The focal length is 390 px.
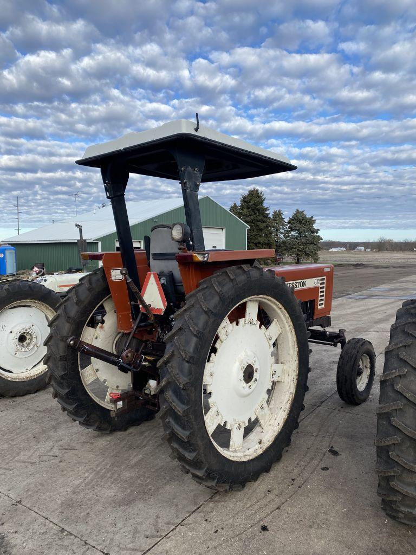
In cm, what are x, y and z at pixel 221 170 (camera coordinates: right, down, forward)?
(12, -96, 349)

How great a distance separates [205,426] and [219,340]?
542mm

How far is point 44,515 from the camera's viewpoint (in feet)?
7.89

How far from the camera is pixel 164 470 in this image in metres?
2.89

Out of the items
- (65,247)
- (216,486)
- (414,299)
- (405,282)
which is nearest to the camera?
(216,486)

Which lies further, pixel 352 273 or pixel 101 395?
pixel 352 273

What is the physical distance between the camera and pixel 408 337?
233 centimetres

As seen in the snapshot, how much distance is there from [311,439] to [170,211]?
70.6 ft

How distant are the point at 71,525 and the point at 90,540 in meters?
0.19

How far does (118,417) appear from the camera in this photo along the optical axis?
340cm

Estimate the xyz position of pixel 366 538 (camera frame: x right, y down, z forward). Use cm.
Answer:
(89, 147, 218)

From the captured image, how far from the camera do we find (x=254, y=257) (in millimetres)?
2727

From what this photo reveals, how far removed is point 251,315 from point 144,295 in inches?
32.5

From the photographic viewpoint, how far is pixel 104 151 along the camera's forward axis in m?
2.81

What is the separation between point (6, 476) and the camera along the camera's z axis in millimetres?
2840

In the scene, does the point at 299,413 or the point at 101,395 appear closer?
the point at 299,413

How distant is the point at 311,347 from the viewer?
6438mm

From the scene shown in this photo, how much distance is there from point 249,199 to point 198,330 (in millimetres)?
32881

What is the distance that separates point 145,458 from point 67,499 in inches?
26.2

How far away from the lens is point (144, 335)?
10.7 ft

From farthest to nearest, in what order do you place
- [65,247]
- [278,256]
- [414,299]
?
[65,247], [278,256], [414,299]

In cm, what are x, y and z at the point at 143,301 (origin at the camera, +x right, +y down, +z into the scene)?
(-46, 17, 280)

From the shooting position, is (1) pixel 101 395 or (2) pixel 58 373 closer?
(2) pixel 58 373
